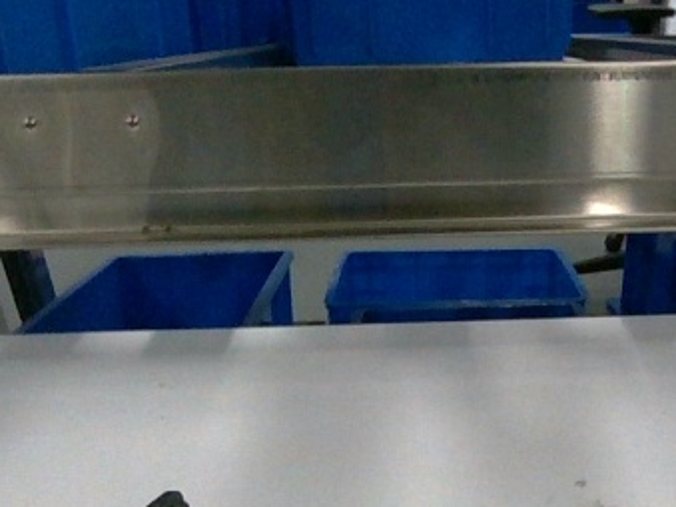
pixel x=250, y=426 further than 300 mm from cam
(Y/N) Y.
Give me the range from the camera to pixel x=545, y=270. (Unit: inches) 58.2
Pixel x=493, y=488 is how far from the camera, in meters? 0.395
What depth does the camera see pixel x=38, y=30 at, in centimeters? 56.7
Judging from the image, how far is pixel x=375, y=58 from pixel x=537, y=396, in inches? 22.4
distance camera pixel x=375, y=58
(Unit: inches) 37.1
